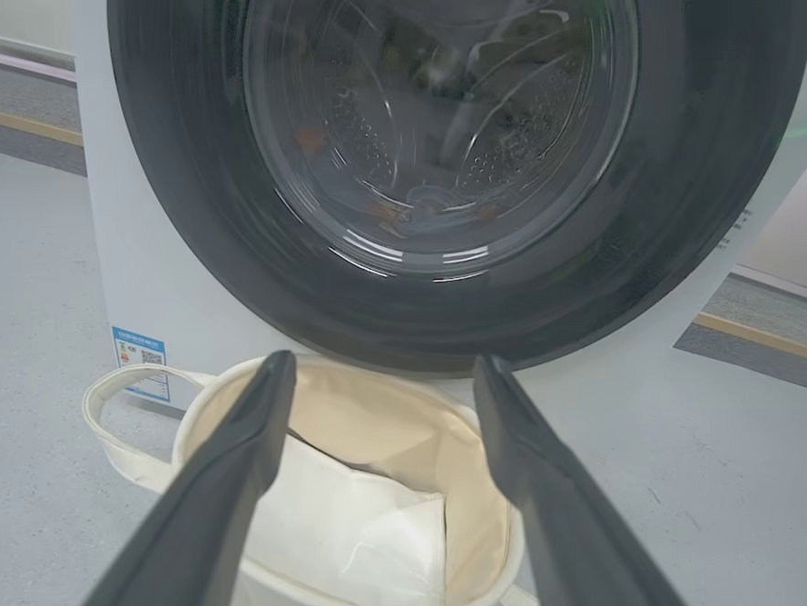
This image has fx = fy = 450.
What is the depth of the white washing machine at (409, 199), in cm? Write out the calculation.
Real span ≈ 61.6 cm
Endpoints: (92, 199), (782, 199)
Apparent span = 782 − 92 = 690 px
Depth = focal length × real span / apparent span = 450 × 61.6 / 690 = 40.2 cm
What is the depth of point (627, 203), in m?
0.34
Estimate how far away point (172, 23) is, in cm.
31.3
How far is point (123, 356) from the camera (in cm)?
55.7
